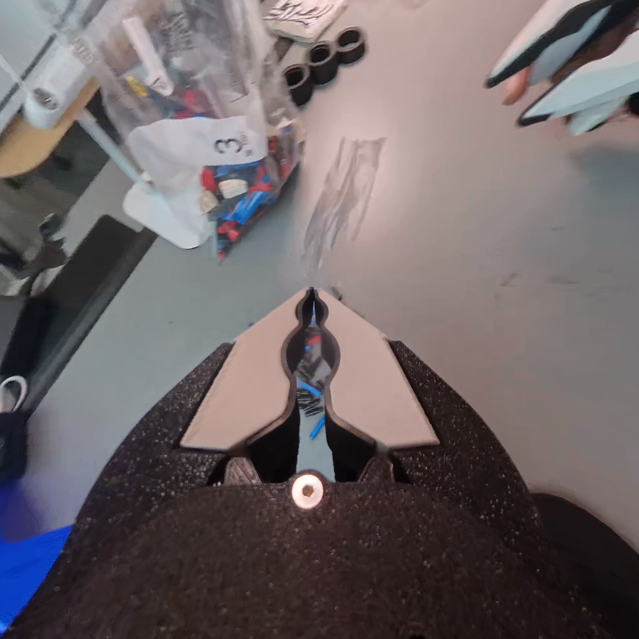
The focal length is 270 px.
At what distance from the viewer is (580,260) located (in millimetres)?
231

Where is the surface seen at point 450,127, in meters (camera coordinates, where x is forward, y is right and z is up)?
(0.292, 0.143, 0.209)

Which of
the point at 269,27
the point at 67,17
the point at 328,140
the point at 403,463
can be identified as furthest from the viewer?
the point at 269,27

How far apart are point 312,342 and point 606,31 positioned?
11.45 inches

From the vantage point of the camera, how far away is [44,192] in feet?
5.183

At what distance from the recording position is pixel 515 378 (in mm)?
221

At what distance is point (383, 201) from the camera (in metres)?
0.289

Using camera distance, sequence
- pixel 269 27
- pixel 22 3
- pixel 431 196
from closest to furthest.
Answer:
pixel 22 3 → pixel 431 196 → pixel 269 27

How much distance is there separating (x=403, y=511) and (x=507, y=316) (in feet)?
0.786

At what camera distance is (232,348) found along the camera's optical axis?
94 millimetres

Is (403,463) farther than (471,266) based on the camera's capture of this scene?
No

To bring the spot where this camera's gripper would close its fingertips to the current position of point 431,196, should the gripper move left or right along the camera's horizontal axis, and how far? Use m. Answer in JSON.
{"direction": "right", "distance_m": 0.116}

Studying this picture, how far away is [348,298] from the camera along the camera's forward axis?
271 mm

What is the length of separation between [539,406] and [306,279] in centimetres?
23.1

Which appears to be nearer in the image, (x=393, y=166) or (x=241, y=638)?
(x=241, y=638)

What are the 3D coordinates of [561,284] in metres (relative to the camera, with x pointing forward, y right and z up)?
(0.229, 0.207, 0.030)

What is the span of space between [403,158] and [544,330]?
0.730 ft

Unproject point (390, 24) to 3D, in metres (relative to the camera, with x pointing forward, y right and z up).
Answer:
(0.350, 0.093, 0.385)

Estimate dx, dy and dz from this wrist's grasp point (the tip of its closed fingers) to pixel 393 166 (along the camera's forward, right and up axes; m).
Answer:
(0.144, 0.082, 0.155)

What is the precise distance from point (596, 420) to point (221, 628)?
0.278 meters

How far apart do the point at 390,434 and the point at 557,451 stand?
223mm

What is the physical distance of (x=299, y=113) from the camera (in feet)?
1.144

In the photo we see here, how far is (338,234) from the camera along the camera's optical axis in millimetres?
292

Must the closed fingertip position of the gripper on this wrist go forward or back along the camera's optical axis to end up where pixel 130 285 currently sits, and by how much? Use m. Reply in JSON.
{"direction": "forward", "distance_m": 0.188}

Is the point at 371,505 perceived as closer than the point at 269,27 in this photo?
Yes

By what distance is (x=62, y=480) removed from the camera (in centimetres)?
29.1

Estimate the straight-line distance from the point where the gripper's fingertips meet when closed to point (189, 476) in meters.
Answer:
0.110
